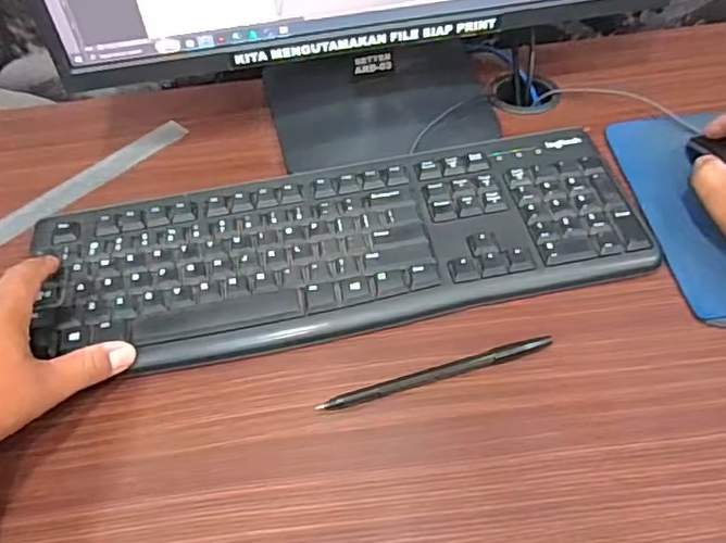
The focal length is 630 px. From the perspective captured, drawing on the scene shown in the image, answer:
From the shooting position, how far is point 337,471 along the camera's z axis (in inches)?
14.11

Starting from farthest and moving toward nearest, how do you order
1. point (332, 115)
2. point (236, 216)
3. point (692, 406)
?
point (332, 115) > point (236, 216) > point (692, 406)

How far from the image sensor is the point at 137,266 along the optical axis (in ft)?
1.471

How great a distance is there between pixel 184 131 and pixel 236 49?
11.9 cm

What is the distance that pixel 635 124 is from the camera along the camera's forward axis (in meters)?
0.535

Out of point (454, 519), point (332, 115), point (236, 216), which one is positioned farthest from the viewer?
point (332, 115)

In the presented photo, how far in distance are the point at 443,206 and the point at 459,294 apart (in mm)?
77

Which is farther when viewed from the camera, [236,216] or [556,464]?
[236,216]

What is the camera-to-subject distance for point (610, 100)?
569 millimetres

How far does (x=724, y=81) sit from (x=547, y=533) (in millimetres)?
456

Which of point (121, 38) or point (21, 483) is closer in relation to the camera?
point (21, 483)

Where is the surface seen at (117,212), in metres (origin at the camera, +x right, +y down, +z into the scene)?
(-0.188, -0.045, 0.486)

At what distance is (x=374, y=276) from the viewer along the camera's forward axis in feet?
1.408

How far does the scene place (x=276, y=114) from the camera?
0.585m

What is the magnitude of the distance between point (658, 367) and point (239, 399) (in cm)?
26.0

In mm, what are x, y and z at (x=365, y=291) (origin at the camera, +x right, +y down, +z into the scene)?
(2, 13, 424)

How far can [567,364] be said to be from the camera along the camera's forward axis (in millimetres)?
391

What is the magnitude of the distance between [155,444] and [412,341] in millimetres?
168

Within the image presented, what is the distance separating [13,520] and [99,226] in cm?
21.3

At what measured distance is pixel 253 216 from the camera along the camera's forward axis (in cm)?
47.3

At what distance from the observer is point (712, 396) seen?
0.378 metres

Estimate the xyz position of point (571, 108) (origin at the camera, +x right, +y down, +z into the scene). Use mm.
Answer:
(186, -146, 566)

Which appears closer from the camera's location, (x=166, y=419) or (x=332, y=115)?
(x=166, y=419)
